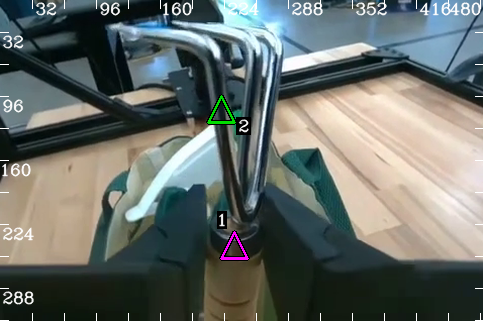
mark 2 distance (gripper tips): 4 cm.
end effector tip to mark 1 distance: 2 cm.
